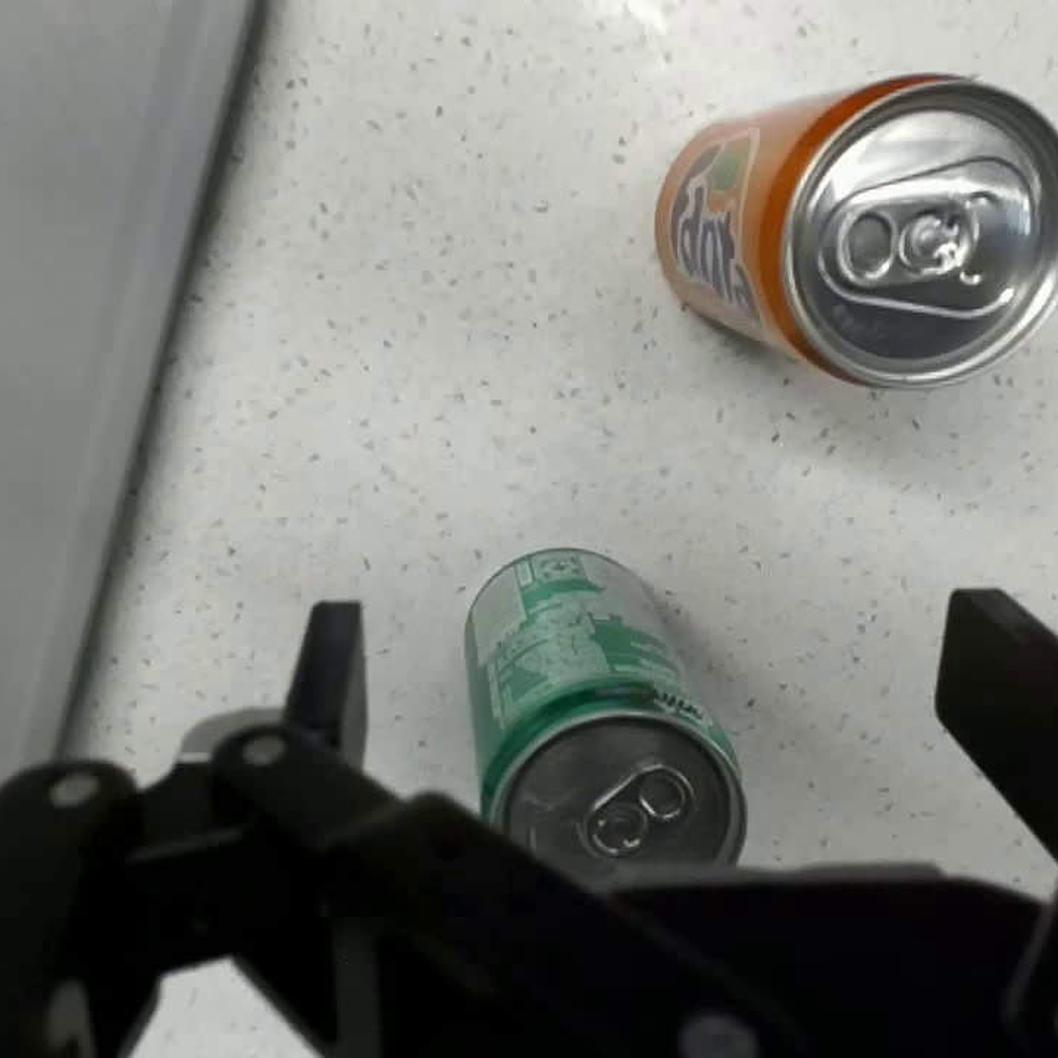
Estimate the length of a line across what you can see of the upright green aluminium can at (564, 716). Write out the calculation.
True span: about 5.2 cm
Edges: (472, 730), (697, 696)
Span in the image = sqrt((697 - 472)^2 + (730 - 696)^2) = 228 px
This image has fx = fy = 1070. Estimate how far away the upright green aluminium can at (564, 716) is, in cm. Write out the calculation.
Depth = focal length * true span / span in the image = 1070 * 5.2 / 228 = 24.4 cm
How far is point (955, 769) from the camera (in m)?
0.343
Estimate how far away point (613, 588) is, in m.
0.280
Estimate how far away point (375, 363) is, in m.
0.297
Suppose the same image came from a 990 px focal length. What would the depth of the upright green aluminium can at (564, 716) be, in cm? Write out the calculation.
Depth = focal length * true span / span in the image = 990 * 5.2 / 228 = 22.6 cm
